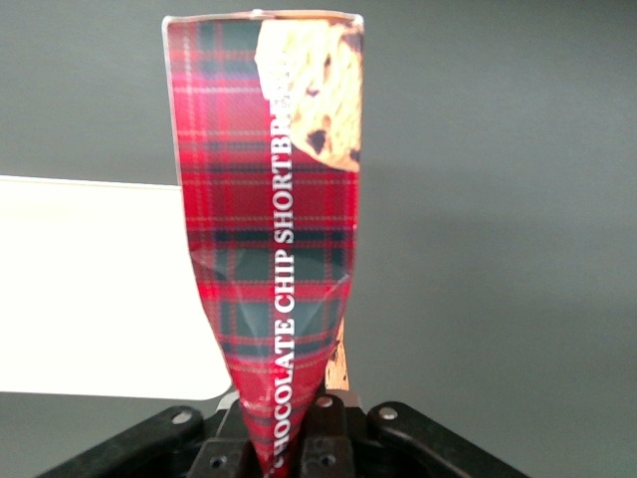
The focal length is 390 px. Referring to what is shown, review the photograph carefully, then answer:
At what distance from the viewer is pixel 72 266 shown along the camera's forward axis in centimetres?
40.9

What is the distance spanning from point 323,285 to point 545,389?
1.605 feet

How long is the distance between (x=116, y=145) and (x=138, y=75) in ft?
0.235

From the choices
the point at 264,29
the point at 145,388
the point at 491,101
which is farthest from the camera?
the point at 145,388

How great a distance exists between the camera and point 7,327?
42.7cm

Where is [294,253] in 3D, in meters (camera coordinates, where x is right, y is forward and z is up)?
(-0.006, 0.091, -0.002)

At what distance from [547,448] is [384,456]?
0.506 m

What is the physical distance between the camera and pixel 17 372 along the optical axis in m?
0.441

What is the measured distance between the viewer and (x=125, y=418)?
46.3 cm

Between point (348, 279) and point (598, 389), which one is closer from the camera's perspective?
point (348, 279)

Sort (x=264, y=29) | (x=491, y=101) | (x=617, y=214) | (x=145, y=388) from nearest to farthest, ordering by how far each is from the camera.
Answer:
(x=264, y=29), (x=491, y=101), (x=617, y=214), (x=145, y=388)

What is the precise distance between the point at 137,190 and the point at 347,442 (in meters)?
0.369

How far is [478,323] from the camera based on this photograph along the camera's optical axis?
44.2cm

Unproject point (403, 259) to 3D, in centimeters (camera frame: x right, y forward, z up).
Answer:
(8.9, 41.9, -1.6)

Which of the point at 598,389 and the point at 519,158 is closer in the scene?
the point at 519,158

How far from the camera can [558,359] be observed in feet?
1.493

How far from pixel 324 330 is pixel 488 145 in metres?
0.355

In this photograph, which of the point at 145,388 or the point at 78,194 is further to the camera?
the point at 145,388

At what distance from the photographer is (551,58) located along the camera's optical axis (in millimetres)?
368

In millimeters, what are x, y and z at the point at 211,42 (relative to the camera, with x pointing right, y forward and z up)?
(-23, 79, 42)

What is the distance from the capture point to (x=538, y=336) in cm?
44.7

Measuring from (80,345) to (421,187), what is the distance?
41.5 cm

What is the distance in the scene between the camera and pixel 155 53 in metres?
0.360
